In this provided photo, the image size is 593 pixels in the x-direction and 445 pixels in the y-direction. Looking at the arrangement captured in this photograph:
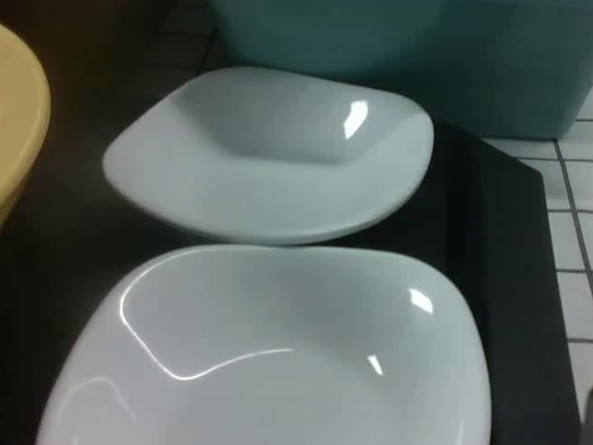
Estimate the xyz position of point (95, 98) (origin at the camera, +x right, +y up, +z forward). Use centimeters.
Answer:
(-9.7, 6.1, 42.2)

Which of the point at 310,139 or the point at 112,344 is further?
the point at 310,139

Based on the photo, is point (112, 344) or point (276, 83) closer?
point (112, 344)

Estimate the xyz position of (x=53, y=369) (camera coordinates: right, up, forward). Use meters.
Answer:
(-0.081, -0.050, 0.293)

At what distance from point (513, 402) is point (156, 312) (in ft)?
0.40

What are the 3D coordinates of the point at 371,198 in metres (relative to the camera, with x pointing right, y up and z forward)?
(0.030, 0.010, 0.334)

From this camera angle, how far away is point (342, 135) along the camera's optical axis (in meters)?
0.38

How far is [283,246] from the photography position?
0.30 m

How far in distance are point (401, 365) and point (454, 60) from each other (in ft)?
0.53

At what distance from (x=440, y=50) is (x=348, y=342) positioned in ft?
0.50

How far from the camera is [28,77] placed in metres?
0.28

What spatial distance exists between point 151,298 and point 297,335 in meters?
0.05

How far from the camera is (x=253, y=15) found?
0.37m

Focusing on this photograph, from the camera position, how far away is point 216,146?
0.39 meters

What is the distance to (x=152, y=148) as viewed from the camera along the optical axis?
1.174ft

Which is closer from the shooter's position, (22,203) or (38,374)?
(38,374)

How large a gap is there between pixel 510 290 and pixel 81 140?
0.22 meters

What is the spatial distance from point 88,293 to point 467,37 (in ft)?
0.62

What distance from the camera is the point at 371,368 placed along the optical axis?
0.907 feet

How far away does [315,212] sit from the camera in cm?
34.8

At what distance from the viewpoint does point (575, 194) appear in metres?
0.37
